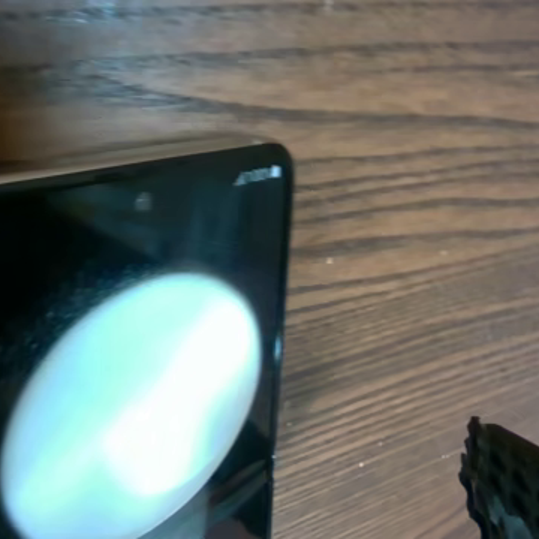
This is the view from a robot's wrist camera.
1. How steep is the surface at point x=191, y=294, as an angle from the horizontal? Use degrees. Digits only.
20
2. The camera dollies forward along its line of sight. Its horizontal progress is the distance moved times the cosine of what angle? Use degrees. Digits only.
53
